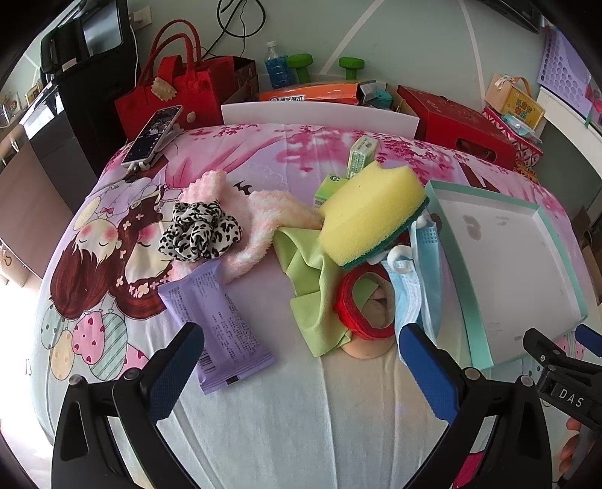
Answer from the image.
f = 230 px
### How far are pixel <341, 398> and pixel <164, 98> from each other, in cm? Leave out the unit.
61.3

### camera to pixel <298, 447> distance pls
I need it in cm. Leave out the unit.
13.0

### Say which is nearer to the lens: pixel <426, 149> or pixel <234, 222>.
pixel <234, 222>

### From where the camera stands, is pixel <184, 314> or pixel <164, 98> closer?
pixel <184, 314>

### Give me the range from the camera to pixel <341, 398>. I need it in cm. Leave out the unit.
15.1

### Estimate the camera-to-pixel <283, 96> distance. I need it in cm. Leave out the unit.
41.4

